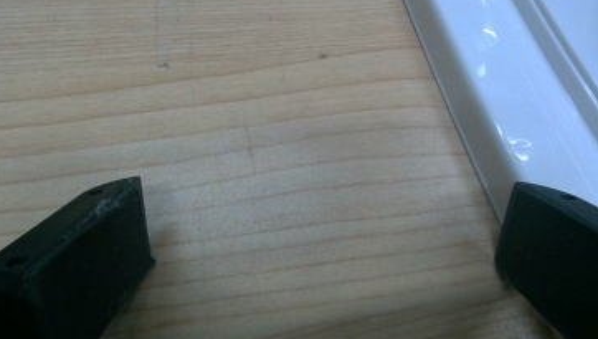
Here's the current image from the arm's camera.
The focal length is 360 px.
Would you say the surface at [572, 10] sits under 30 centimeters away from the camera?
Yes
